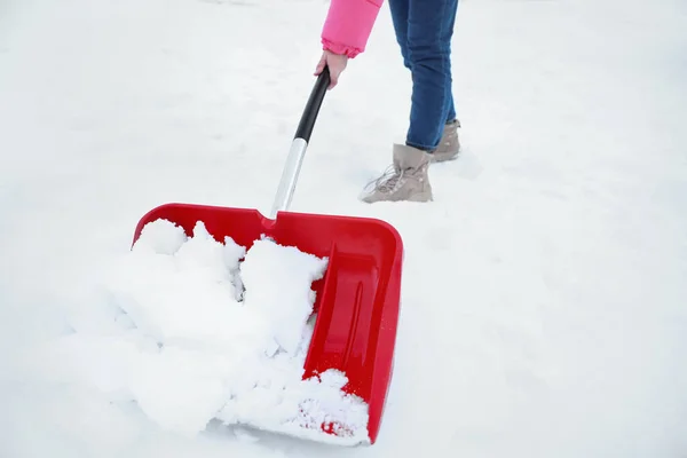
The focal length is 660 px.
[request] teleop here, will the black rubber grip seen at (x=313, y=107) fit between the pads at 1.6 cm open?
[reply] No
